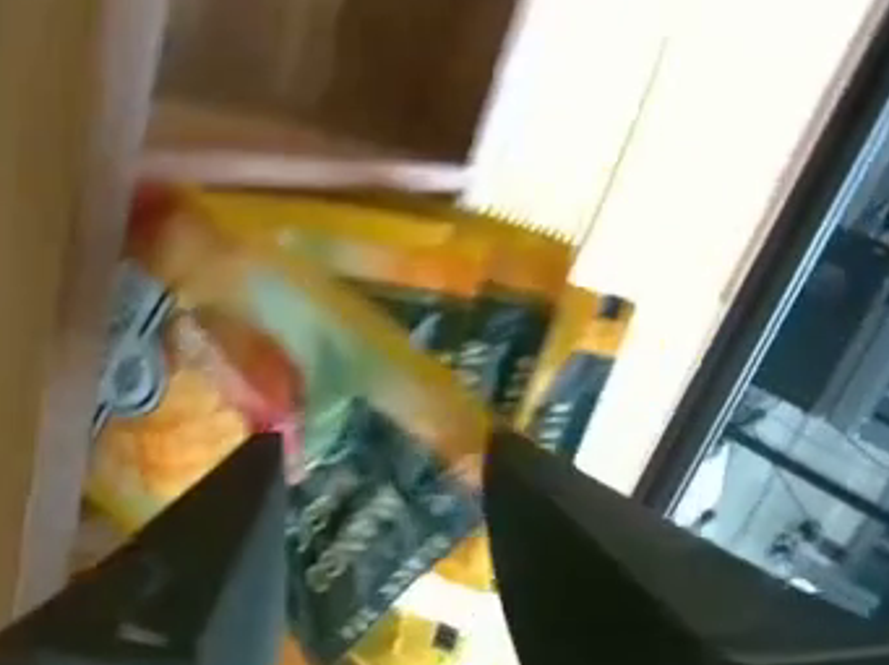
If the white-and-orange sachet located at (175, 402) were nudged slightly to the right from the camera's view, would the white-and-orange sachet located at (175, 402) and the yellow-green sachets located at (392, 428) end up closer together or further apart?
closer together
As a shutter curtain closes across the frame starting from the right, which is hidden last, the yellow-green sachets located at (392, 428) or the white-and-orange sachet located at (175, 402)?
the white-and-orange sachet
